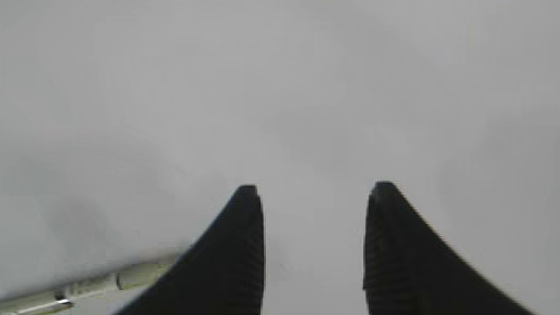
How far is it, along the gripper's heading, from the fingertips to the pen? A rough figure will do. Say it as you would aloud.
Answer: Fifteen centimetres.
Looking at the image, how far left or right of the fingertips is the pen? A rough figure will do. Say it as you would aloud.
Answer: Left by eighteen centimetres.
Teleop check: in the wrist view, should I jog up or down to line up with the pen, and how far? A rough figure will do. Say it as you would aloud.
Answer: Down by nineteen centimetres.
